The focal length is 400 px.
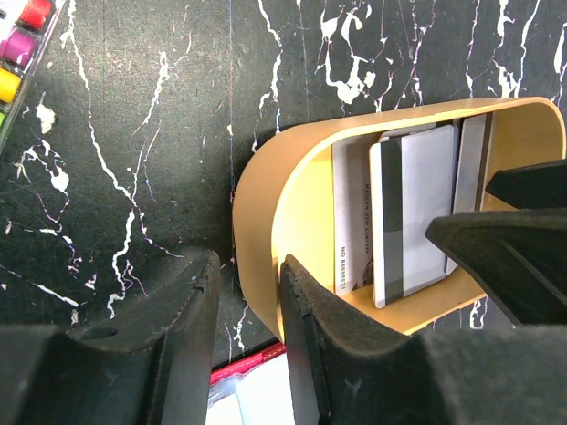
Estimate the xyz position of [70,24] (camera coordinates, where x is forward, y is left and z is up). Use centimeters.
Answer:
(12.6, 7.1, 6.3)

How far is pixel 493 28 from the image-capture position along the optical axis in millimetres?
238

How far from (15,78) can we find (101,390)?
11.1 centimetres

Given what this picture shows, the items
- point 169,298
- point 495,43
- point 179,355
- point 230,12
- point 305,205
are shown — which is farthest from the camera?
point 495,43

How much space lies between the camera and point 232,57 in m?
0.158

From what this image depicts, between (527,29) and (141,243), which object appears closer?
(141,243)

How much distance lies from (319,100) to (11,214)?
13.5cm

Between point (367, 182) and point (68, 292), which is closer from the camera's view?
point (68, 292)

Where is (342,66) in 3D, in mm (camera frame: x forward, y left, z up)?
(188, -28, 69)

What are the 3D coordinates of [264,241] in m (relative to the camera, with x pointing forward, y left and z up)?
(0.143, 0.007, -0.010)

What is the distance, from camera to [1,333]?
3.2 centimetres

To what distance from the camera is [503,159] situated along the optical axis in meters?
0.244

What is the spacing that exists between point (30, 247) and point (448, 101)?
8.77 inches

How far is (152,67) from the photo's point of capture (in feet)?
0.470

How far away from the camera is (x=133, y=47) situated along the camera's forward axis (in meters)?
0.138

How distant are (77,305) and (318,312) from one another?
10.7cm

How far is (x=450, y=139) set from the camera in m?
0.206

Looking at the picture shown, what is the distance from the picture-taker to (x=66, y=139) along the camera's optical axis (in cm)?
13.3

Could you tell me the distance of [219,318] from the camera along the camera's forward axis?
7.28 inches

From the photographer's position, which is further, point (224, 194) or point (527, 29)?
point (527, 29)

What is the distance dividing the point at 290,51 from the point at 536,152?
0.156m

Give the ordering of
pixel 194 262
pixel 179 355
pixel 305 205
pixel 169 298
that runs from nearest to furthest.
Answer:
1. pixel 179 355
2. pixel 169 298
3. pixel 194 262
4. pixel 305 205
